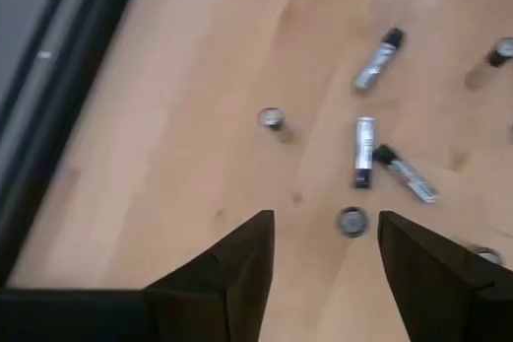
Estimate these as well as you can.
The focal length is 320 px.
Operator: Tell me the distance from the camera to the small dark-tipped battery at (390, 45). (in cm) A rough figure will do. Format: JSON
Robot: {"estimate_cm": 19}
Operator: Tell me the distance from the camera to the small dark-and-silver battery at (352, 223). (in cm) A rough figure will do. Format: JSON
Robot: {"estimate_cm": 15}
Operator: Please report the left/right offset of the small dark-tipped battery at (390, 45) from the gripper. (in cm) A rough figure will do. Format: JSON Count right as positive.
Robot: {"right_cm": 4}
